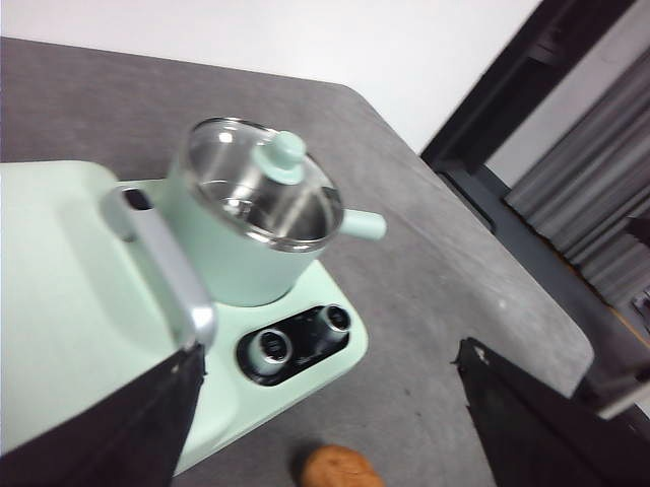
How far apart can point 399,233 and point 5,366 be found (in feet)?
1.97

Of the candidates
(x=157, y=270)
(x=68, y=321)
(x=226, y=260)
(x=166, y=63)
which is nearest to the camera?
(x=68, y=321)

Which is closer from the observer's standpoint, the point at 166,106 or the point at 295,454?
the point at 295,454

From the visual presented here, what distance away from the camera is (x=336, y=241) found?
66.3cm

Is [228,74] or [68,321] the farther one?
[228,74]

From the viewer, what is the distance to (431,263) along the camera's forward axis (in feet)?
2.50

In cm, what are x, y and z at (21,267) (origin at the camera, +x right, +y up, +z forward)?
(-20.1, -1.5, 30.0)

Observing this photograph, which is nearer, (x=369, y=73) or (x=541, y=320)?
(x=541, y=320)

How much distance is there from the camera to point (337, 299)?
49.5 cm

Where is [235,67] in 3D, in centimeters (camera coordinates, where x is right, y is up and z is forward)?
(-18.0, 32.7, 85.7)

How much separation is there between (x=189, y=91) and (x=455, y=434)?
0.61 metres

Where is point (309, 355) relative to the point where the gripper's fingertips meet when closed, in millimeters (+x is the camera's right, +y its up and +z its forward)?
(-22, -73, 298)

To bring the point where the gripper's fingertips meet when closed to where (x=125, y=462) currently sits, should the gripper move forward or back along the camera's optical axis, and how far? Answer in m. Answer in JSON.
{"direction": "back", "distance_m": 0.038}

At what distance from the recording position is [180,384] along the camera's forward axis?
0.11 m

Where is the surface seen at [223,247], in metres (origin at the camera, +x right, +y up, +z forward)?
(-0.086, -0.002, 0.366)

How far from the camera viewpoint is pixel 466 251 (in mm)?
859

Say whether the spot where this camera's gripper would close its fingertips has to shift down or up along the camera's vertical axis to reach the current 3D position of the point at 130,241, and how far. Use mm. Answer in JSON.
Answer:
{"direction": "up", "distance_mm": 31}

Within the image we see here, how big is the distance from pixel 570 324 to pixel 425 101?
819 mm

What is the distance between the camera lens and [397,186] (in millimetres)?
892

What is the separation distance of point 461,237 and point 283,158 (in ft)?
1.91

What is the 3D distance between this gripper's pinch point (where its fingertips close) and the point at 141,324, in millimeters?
235

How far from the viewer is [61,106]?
54.9cm

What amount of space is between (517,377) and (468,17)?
1314mm

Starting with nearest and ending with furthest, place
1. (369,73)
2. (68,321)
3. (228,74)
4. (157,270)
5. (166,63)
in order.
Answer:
1. (68,321)
2. (157,270)
3. (166,63)
4. (228,74)
5. (369,73)

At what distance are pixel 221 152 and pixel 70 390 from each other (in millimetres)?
228

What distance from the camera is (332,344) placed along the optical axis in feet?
1.45

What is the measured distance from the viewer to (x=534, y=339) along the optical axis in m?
0.77
